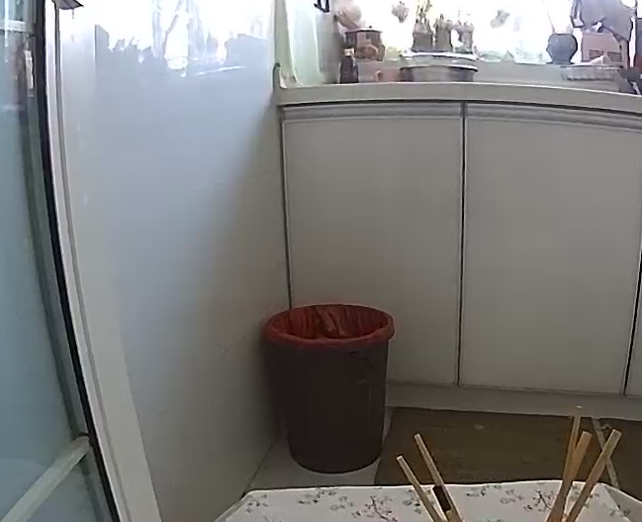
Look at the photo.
Work out how far the spot at [472, 322] is from the camera's viewpoint. around 1.349 meters
How far does the spot at [220, 133] lie from the point of view of this shot? around 1.061 meters
How far is the spot at [389, 298] from where the picture was taken? around 1.386 meters
Estimate depth: the spot at [437, 25]. around 1.775 meters
